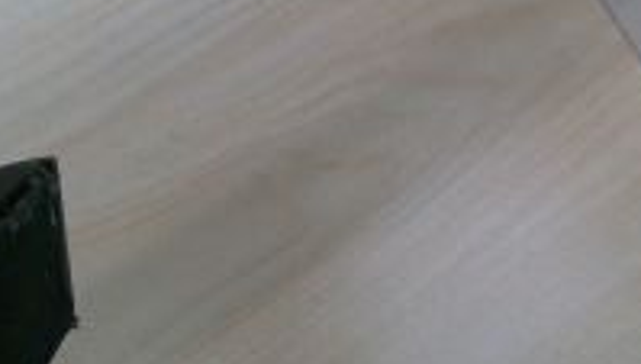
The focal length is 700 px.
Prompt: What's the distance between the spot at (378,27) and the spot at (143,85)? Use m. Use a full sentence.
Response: As the crow flies, the spot at (378,27) to the spot at (143,85) is 0.070 m.

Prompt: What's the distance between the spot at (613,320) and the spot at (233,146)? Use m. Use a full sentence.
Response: As the crow flies, the spot at (613,320) to the spot at (233,146) is 0.125 m.

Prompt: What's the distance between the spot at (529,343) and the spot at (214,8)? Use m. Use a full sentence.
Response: As the crow flies, the spot at (529,343) to the spot at (214,8) is 0.135 m.

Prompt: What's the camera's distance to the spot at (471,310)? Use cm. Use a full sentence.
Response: The spot at (471,310) sits 20.6 cm from the camera.

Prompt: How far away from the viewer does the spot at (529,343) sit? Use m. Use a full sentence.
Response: In this image, the depth of the spot at (529,343) is roughly 0.208 m.

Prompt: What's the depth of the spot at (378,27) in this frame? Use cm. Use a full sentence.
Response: The camera is separated from the spot at (378,27) by 20.5 cm.

